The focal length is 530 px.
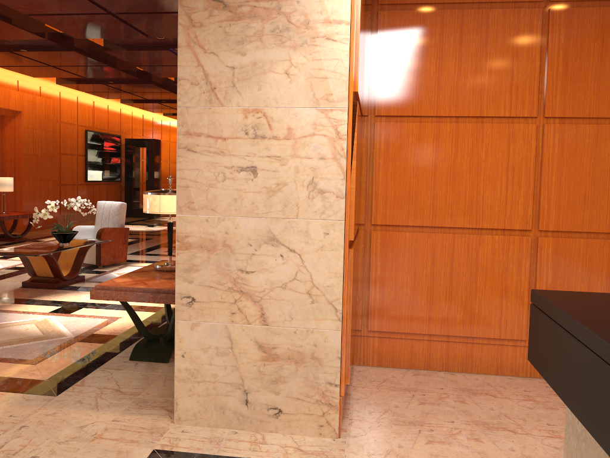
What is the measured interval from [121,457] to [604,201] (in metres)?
3.45

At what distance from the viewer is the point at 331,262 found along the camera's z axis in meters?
2.84

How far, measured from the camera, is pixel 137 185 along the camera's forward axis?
55.8ft

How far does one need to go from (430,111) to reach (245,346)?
83.2 inches

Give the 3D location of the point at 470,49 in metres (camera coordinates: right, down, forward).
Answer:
(1.18, -1.13, 3.75)

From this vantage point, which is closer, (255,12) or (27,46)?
(255,12)

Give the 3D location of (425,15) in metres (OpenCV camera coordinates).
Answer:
(0.87, -1.38, 3.79)

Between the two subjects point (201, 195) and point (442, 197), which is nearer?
point (201, 195)

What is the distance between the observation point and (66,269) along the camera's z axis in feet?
22.4

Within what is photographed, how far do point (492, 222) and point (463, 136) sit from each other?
654 millimetres

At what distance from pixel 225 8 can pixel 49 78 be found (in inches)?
472

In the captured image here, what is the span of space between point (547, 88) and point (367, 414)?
8.28 ft

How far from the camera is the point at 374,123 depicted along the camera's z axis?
12.7 feet

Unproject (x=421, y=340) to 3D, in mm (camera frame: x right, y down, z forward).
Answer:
(871, 988, 3946)

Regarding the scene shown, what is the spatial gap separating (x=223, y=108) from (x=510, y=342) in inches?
105

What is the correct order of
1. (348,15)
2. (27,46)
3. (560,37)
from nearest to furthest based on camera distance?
(348,15)
(560,37)
(27,46)

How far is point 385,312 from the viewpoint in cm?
394

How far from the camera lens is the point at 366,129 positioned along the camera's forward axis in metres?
3.88

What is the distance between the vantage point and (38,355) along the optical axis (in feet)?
13.4

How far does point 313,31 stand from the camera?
2.79m

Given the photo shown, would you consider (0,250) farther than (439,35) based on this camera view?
Yes

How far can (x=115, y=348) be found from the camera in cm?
429

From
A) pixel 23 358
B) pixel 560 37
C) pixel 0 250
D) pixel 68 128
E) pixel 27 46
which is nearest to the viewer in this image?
pixel 560 37
